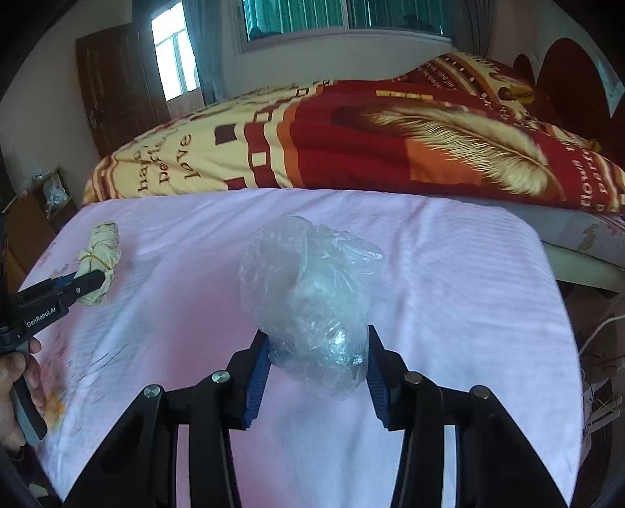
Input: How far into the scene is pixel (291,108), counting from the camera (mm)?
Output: The camera is 355 millimeters from pixel (291,108).
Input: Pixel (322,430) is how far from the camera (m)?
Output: Roughly 0.125 meters from the viewpoint.
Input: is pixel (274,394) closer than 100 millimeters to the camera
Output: No
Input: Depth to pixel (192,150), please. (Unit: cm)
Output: Its depth is about 36.7 centimeters.
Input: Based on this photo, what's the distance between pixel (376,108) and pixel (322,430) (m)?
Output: Around 0.421 meters, point to point.
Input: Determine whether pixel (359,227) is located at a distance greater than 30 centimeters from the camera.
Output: No
